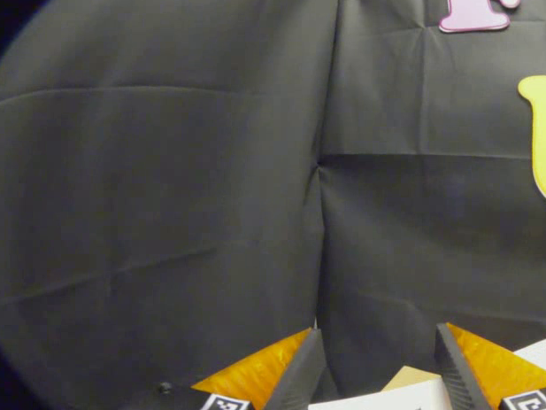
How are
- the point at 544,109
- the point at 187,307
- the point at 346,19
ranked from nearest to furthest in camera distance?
the point at 544,109 < the point at 187,307 < the point at 346,19

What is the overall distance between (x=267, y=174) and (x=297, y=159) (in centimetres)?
9.2

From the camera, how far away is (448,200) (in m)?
0.50

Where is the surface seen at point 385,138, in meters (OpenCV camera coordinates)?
(0.256, -0.181, 0.608)

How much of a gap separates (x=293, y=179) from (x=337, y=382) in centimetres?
79.8

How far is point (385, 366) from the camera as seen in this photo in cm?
64.5

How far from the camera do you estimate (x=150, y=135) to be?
0.54 metres

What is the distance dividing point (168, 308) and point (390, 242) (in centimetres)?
55.3

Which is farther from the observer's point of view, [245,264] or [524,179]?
[245,264]

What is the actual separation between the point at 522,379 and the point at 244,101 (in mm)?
682

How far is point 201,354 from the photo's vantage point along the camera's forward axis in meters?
0.62

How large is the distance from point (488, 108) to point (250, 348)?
0.88 meters

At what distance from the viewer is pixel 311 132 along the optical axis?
0.71 meters

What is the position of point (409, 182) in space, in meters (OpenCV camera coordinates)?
(0.298, -0.058, 0.569)

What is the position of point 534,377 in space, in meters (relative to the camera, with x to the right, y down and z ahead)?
(0.083, 0.073, 0.048)

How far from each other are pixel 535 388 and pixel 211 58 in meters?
0.73

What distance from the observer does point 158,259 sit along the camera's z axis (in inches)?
22.50

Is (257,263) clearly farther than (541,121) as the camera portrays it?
Yes

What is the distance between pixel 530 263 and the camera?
369mm

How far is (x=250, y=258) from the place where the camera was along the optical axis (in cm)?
66.4

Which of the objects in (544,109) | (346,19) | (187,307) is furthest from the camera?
(346,19)

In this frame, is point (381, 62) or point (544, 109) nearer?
point (544, 109)

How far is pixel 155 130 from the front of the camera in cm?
54.2
